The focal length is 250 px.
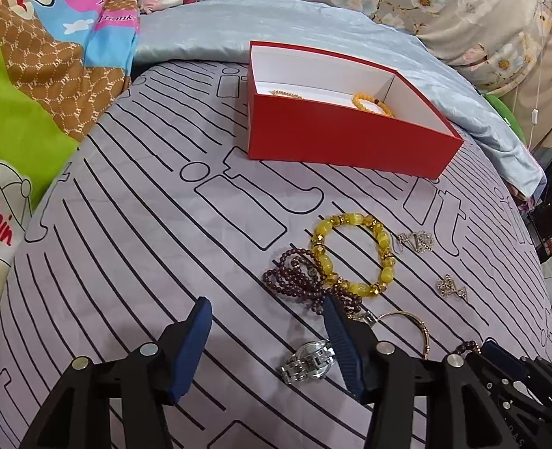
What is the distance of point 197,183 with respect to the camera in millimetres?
195

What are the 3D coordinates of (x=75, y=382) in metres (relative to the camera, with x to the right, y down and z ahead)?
(-0.062, 0.048, 0.046)

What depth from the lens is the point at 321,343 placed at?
141 millimetres

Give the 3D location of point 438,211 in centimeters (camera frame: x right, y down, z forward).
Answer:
(17.5, -1.6, 22.9)

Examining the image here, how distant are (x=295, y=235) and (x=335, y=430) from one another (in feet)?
0.46

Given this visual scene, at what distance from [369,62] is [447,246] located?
28.0cm

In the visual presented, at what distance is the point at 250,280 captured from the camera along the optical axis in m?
0.16

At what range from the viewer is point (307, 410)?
0.12 meters

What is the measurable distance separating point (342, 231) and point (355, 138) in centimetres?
8.5

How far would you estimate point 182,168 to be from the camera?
0.20m

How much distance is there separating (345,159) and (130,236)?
7.82 inches

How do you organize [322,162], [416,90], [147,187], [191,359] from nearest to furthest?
[191,359]
[147,187]
[322,162]
[416,90]

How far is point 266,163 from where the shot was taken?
22.2cm

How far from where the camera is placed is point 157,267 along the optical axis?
15.2cm

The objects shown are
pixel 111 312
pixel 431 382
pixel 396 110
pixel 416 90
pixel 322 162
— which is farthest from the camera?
pixel 396 110

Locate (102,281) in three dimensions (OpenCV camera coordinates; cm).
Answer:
(-11.8, 3.8, 13.7)

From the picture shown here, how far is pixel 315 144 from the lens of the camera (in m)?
0.21

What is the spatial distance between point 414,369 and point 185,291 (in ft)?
0.44

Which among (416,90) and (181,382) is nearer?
(181,382)

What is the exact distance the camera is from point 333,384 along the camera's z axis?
5.09 inches

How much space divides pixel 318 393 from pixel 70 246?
20.5 cm

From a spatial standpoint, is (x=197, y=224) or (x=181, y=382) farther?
(x=197, y=224)

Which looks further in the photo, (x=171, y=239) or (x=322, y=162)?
(x=322, y=162)
